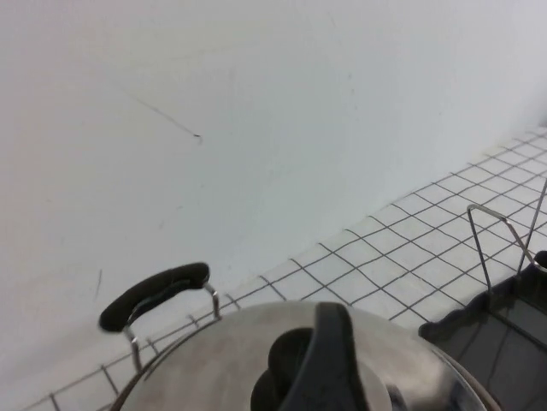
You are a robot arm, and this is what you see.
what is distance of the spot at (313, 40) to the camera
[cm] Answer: Around 50.0 cm
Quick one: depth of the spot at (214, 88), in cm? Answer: Around 45.9 cm
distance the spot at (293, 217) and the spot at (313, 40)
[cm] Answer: Around 20.8 cm
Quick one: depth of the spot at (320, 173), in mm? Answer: Around 612 mm
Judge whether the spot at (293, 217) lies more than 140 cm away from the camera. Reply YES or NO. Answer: NO
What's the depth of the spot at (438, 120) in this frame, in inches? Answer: Around 28.7 in
